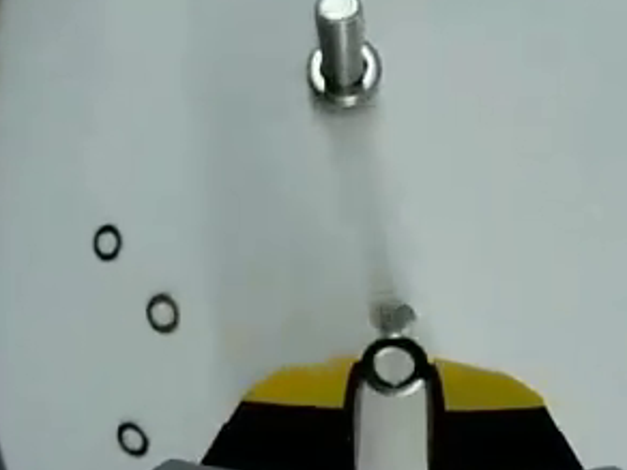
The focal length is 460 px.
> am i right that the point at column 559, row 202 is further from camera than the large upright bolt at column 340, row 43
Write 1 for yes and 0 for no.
1
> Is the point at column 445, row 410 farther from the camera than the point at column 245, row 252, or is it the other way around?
the point at column 245, row 252
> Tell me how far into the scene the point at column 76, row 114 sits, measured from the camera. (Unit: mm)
238 mm
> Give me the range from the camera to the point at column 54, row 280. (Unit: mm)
223 mm
